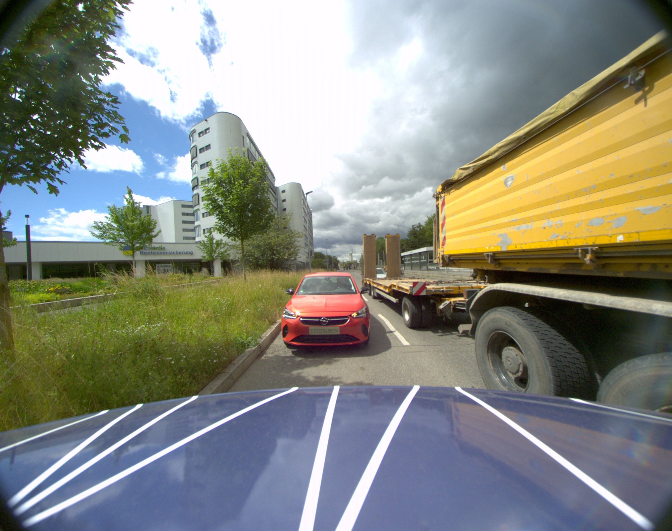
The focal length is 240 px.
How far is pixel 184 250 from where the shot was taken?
3552 cm

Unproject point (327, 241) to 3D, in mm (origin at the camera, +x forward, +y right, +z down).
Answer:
(56668, -2396, -6313)

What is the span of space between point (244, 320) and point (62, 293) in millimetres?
12558

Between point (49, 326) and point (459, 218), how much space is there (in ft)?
27.8

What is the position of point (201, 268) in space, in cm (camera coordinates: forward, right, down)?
(4291, -2479, 9)

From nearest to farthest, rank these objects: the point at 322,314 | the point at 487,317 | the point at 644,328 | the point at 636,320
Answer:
the point at 644,328 < the point at 636,320 < the point at 487,317 < the point at 322,314

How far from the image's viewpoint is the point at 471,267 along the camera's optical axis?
268cm

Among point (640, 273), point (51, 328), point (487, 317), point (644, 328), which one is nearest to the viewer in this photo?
point (640, 273)

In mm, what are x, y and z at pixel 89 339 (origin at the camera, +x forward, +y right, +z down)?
(4505, -4730, 1365)

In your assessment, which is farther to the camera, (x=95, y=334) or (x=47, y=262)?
(x=47, y=262)

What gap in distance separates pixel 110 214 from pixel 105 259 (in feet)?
72.3

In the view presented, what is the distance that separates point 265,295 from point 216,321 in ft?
7.72

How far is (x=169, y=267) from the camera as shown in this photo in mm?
40572

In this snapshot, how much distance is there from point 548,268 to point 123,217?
2104cm

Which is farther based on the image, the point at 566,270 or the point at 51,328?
the point at 51,328

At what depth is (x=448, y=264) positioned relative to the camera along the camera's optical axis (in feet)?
11.3

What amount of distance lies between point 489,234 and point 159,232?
20552 millimetres

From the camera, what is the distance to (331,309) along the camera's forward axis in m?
4.35

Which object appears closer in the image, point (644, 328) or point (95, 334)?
point (644, 328)

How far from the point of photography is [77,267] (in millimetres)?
38588

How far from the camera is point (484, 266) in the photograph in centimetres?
262

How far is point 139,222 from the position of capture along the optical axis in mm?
16701

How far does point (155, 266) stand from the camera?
3940 centimetres
